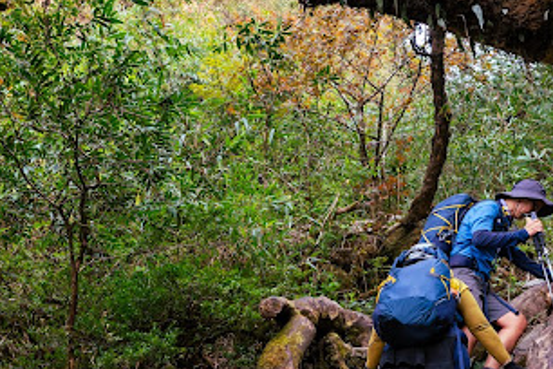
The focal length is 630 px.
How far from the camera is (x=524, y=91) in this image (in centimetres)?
793

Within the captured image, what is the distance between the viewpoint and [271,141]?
8261 mm

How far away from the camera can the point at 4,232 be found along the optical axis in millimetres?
5117

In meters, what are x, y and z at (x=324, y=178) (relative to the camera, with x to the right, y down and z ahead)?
(0.64, -0.07, 8.49)

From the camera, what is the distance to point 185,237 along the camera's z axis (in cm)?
548

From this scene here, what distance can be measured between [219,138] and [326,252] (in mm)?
1818

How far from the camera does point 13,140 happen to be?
4.50 metres

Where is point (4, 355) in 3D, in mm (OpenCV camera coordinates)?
(-2301, 1444, 5168)

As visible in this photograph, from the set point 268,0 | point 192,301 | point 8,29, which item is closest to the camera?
point 8,29

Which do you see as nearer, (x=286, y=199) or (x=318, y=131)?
(x=286, y=199)

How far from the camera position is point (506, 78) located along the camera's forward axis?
27.3 feet

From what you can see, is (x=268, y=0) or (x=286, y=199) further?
(x=268, y=0)

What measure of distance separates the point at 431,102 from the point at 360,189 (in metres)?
2.16

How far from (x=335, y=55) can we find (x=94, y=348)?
5845 millimetres

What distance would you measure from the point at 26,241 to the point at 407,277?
3.12m

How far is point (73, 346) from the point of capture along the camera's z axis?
13.5ft

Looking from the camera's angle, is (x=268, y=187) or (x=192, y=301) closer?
(x=192, y=301)

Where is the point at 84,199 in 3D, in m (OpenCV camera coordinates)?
(-1.34, 0.11, 4.38)

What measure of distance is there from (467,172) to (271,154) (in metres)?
2.54

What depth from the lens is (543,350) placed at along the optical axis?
4482 mm

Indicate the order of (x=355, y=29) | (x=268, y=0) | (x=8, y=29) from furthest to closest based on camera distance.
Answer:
(x=268, y=0)
(x=355, y=29)
(x=8, y=29)

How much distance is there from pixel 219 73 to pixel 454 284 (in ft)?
19.0

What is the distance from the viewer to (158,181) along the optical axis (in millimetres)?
4780
